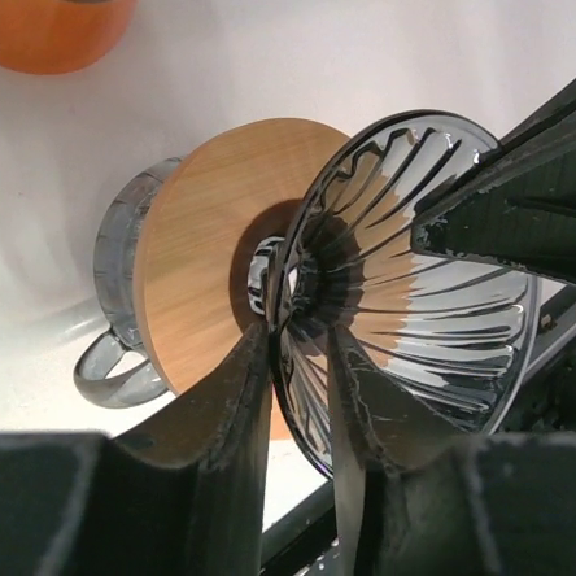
does the gripper need to shift right to line up with the round light wooden collar at (227, 199)
Yes or no?
No
remaining end effector advance to the round light wooden collar at (227, 199)? Report lengths in centimeters. Roughly is fine. Write numbers in words.
Six centimetres
